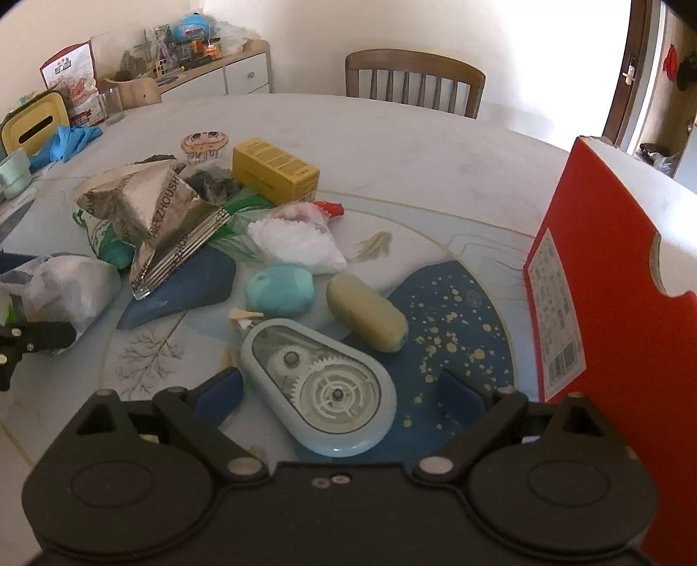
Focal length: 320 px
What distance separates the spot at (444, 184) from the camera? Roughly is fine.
Approximately 0.28m.
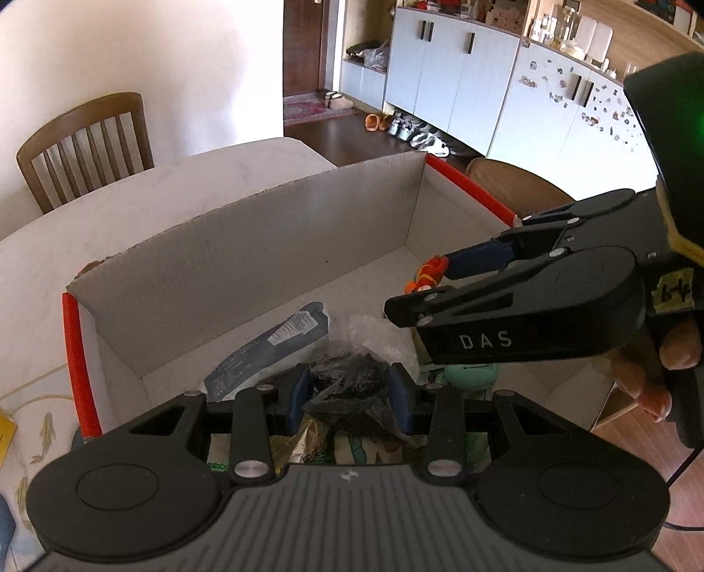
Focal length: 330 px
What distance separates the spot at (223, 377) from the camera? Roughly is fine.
Approximately 0.18m.
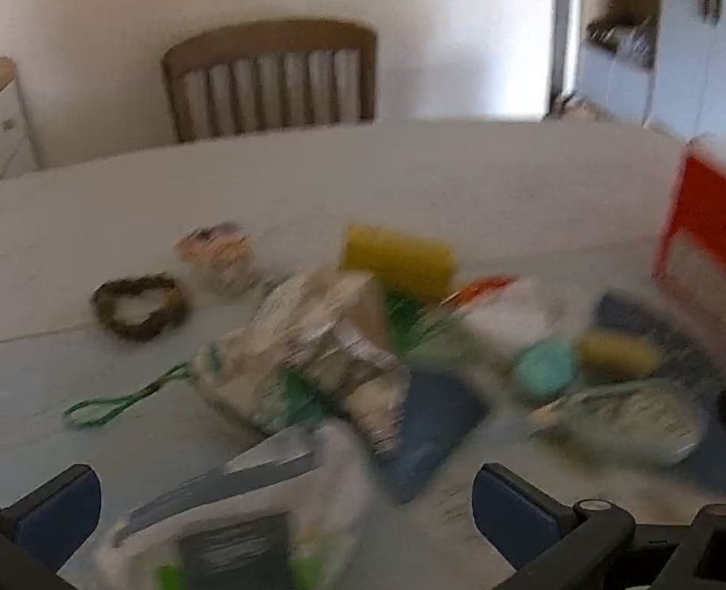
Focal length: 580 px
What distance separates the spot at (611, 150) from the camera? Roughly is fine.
Approximately 0.62m.
